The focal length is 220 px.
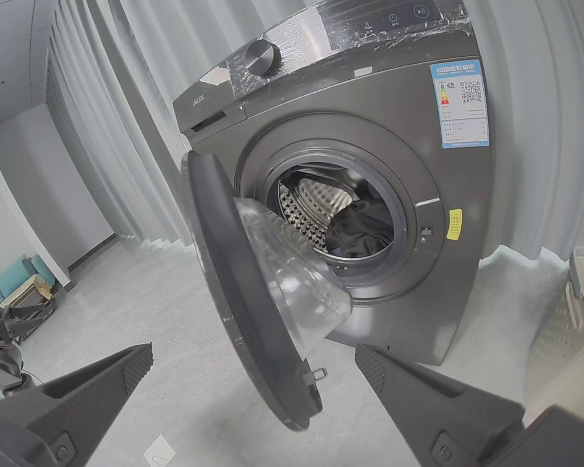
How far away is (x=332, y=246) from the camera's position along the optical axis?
0.63 meters

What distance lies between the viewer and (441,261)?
0.36 m

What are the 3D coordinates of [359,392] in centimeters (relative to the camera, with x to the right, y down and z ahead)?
(21.1, 45.1, 53.8)

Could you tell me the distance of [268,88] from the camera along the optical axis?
1.047 ft

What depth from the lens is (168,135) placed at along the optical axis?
112.2 centimetres

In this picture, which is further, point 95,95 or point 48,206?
point 48,206

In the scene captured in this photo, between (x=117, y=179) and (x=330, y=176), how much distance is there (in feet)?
7.22

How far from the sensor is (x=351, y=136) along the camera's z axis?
1.070ft

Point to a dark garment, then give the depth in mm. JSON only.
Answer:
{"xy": [362, 223], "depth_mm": 534}

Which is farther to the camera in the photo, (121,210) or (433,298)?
(121,210)

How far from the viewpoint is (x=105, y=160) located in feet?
5.37

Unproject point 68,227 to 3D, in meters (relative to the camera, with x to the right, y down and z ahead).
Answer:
(-3.506, -0.114, 2.335)

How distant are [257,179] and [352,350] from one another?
0.60 m

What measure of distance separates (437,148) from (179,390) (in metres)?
1.01

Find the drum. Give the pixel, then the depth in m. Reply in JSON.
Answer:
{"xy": [302, 205], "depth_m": 0.793}

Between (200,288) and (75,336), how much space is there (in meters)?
1.16

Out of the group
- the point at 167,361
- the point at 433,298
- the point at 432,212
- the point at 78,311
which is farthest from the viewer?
the point at 78,311

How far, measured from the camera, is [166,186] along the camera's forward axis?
4.371ft

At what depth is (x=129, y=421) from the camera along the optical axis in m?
0.52
